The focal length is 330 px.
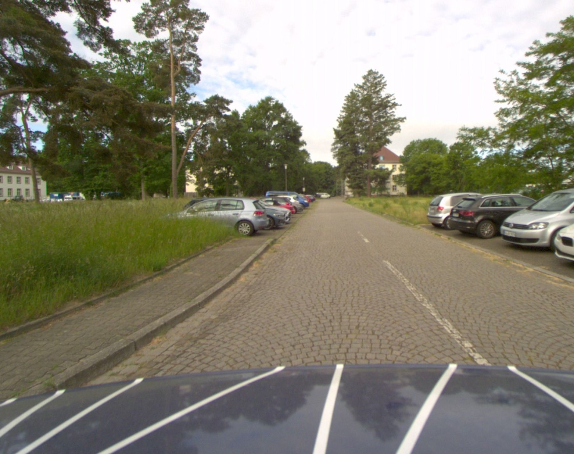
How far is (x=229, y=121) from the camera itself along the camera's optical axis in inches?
2355

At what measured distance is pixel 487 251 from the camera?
8.88 meters

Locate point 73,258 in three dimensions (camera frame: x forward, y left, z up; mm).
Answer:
(5937, 3259, -463)

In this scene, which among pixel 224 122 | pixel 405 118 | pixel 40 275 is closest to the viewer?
pixel 40 275

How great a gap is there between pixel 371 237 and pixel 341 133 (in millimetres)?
66094

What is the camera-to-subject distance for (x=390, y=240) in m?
11.1

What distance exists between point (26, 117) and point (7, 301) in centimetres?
6550

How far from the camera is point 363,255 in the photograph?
28.8 feet

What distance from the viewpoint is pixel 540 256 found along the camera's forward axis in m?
7.63

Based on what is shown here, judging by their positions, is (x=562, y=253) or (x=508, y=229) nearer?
(x=562, y=253)

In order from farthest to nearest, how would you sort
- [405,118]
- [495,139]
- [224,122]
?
[405,118] → [224,122] → [495,139]

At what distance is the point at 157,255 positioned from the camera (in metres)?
7.76

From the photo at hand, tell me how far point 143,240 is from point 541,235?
9.10 metres

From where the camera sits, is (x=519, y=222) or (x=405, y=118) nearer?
(x=519, y=222)

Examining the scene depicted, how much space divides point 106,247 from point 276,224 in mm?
9105

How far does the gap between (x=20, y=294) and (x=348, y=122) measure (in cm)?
7493

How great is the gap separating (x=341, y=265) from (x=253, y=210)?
19.2 ft

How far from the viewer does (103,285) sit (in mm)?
5615

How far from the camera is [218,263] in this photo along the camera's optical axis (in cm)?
851

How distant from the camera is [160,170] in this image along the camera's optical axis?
57880 millimetres

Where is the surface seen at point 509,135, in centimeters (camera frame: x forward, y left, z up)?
(1399, -1049, 425)

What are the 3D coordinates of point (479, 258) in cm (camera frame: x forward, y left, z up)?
(824, -510, -84)

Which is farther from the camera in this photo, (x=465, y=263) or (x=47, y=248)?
(x=465, y=263)
